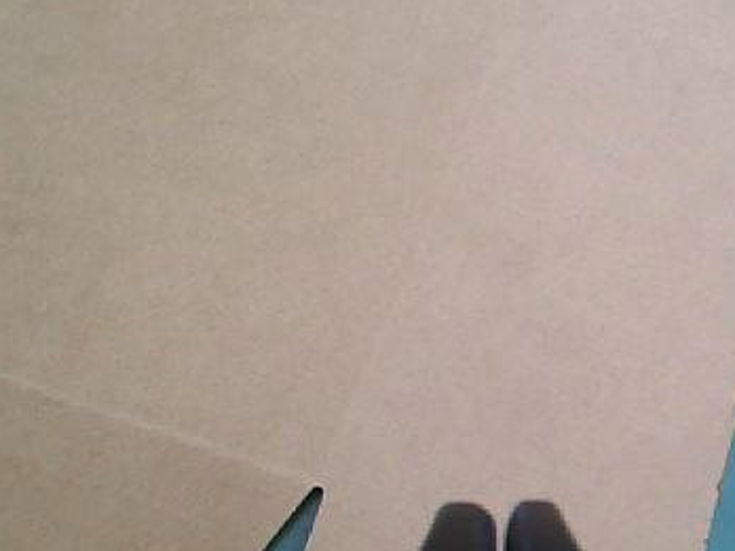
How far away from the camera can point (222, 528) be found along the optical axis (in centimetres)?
22.5

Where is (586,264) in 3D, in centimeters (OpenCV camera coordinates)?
(5.3, -0.3, 24.8)

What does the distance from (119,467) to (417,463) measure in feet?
0.208

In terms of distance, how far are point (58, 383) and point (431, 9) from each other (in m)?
0.134

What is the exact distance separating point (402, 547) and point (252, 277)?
0.073 metres

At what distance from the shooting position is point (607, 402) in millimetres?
233

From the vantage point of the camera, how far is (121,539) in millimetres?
224

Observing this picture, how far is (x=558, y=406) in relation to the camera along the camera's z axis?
0.233m

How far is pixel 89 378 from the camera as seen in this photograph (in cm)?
23.9

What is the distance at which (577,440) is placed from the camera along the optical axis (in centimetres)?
23.0

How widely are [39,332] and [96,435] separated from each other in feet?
0.093

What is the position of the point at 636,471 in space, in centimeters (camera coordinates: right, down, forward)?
(6.0, 4.4, 22.6)

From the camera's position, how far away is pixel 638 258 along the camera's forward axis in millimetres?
248

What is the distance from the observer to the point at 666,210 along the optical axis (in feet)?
0.832

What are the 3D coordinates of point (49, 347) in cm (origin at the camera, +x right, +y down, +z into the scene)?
(-7.0, 1.6, 24.2)

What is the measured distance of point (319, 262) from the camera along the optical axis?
25.0cm

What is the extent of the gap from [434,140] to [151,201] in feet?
0.230

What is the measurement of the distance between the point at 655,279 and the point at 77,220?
0.452 ft
